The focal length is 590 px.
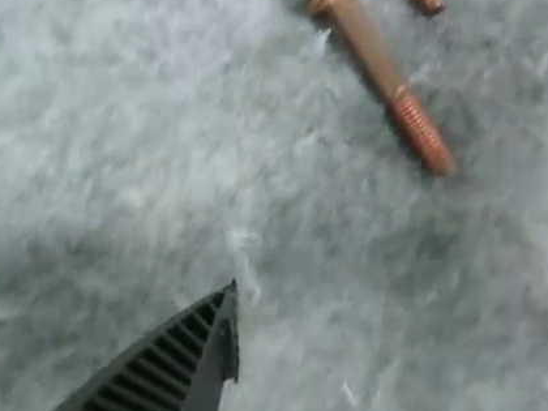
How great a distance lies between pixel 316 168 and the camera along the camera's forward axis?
182 millimetres

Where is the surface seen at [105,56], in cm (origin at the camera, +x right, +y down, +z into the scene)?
(-5.1, -4.5, 18.0)

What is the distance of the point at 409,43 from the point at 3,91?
0.129 metres

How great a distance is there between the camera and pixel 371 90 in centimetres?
19.2

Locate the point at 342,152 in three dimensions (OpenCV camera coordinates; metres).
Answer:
(0.021, -0.017, 0.185)

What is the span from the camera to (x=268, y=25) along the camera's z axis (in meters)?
0.192

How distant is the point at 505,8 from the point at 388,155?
75mm

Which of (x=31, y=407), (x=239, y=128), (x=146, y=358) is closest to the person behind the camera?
(x=146, y=358)

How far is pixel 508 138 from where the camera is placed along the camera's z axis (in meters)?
0.196

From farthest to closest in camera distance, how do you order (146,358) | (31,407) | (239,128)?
(239,128)
(31,407)
(146,358)

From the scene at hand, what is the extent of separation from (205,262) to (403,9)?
11.1cm

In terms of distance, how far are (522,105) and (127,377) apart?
0.163 metres

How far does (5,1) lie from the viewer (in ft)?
0.588

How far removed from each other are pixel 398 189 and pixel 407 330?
43 millimetres

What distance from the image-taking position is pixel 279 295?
17.0cm

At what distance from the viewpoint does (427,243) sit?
0.594 ft

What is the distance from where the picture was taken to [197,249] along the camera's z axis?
16.9 centimetres

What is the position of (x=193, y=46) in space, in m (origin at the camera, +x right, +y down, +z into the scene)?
(-0.025, -0.050, 0.185)

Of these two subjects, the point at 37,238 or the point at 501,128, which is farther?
the point at 501,128

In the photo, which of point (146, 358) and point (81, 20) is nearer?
point (146, 358)

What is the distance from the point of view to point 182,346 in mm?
105

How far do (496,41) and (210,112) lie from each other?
10.4 centimetres

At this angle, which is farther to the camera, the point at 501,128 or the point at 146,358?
the point at 501,128
